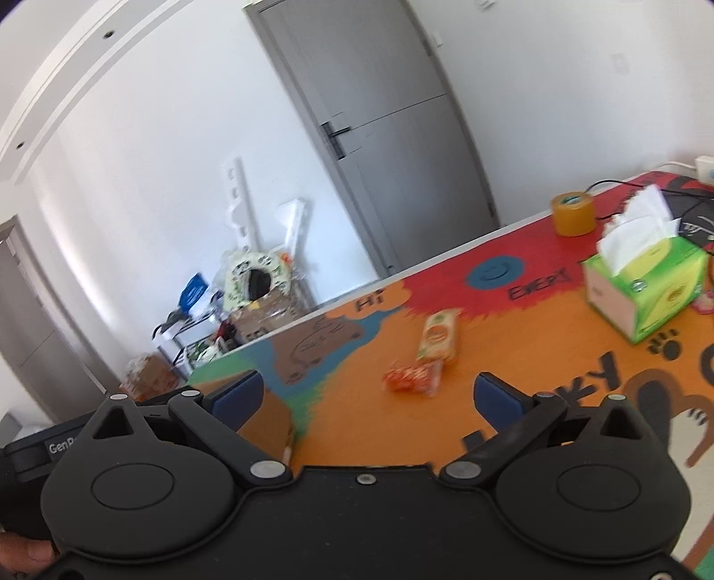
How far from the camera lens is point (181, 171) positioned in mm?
1696

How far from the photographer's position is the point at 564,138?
87.8cm

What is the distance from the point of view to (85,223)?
1.747 meters

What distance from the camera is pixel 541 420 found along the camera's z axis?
0.073 metres

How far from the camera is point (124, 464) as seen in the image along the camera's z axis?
47 millimetres

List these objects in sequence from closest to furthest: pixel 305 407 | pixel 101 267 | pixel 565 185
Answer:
pixel 305 407 → pixel 565 185 → pixel 101 267

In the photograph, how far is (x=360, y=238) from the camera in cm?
196.4

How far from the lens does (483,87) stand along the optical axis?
4.046ft

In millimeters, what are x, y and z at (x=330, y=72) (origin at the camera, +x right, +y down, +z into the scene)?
(-196, -1224, 1533)

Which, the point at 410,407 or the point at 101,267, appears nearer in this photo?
the point at 410,407

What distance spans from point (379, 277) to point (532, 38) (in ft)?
5.251

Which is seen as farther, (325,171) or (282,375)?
(325,171)

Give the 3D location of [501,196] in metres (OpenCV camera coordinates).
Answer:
(0.767, -0.560, 1.737)

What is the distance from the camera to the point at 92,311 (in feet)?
6.784

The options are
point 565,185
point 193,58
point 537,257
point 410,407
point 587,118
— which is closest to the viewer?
point 410,407

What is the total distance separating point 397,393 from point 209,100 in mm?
1941

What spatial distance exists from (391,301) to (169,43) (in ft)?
6.955

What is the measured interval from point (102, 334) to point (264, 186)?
6.225 feet

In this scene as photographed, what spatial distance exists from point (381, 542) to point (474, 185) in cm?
205.7

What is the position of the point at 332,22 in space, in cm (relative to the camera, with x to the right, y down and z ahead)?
(-19.1, -151.9, 139.1)

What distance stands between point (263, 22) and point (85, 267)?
2.140 m

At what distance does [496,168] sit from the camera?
160.8 centimetres
